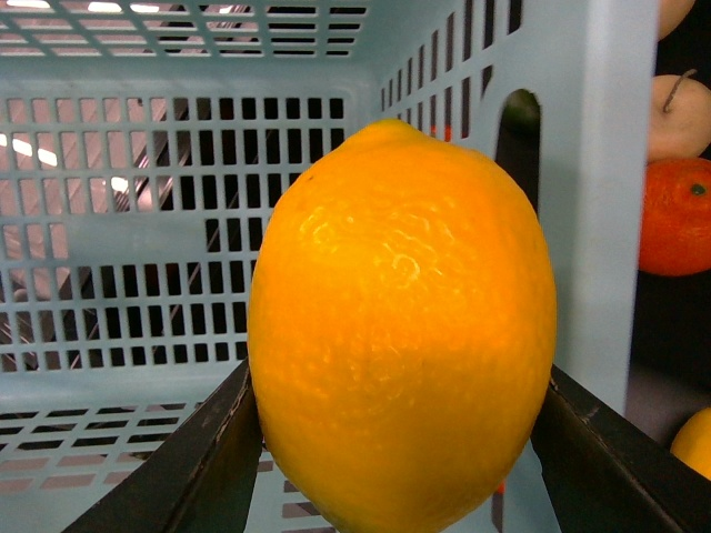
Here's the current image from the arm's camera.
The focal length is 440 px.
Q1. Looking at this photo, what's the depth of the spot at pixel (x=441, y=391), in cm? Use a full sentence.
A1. The spot at pixel (x=441, y=391) appears at a camera distance of 7.0 cm.

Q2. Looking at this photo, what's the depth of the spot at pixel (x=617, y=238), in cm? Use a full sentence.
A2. The spot at pixel (x=617, y=238) appears at a camera distance of 10.5 cm.

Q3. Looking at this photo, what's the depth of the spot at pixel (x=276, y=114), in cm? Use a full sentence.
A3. The spot at pixel (x=276, y=114) appears at a camera distance of 30.3 cm.

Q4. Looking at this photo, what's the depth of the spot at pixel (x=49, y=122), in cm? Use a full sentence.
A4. The spot at pixel (x=49, y=122) appears at a camera distance of 25.3 cm.

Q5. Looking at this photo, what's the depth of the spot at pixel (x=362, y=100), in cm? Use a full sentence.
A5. The spot at pixel (x=362, y=100) appears at a camera distance of 27.8 cm.

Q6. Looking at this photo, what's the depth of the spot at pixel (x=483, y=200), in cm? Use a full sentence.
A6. The spot at pixel (x=483, y=200) appears at a camera distance of 7.4 cm.

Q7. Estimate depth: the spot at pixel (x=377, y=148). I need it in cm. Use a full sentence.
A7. The distance from the camera to the spot at pixel (x=377, y=148) comes out to 8.0 cm.

